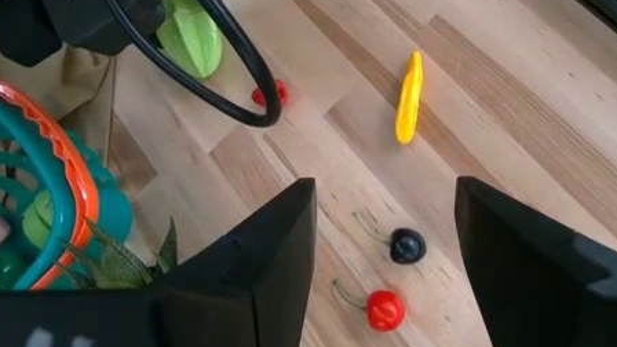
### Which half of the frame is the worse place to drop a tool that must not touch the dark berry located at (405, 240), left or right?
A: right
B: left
A

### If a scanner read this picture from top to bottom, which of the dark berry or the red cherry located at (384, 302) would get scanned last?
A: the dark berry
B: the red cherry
B

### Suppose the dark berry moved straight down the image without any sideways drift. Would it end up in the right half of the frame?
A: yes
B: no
A

